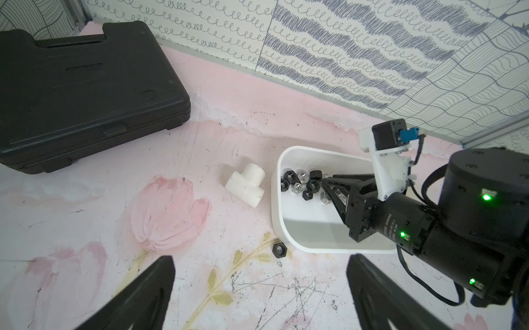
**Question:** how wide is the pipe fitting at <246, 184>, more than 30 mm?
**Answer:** Yes

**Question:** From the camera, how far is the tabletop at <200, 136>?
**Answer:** About 35.3 cm from the camera.

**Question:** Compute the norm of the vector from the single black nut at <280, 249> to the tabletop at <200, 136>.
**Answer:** About 23.7 cm.

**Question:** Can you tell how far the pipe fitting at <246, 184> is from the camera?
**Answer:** 31.4 cm or so.

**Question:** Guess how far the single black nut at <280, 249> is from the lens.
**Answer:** 30.8 cm.

